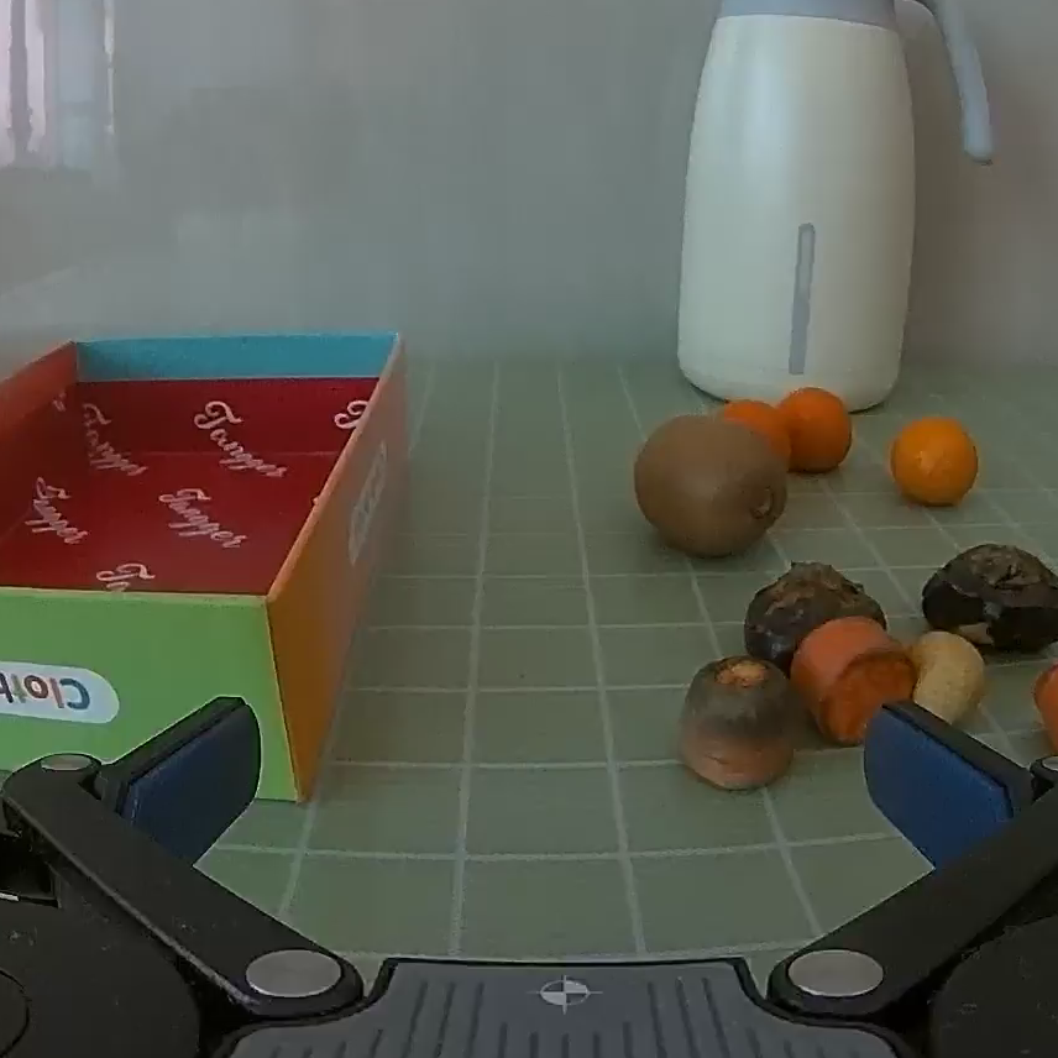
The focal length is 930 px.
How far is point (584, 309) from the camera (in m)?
0.598
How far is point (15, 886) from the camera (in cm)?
7.9
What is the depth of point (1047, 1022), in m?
0.050
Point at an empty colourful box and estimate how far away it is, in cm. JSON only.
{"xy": [24, 619], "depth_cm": 18.6}
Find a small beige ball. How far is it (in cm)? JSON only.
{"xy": [951, 676], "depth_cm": 23.5}
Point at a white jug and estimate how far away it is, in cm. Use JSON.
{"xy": [796, 187], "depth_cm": 44.7}
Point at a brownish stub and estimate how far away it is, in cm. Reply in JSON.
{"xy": [737, 719], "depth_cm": 21.8}
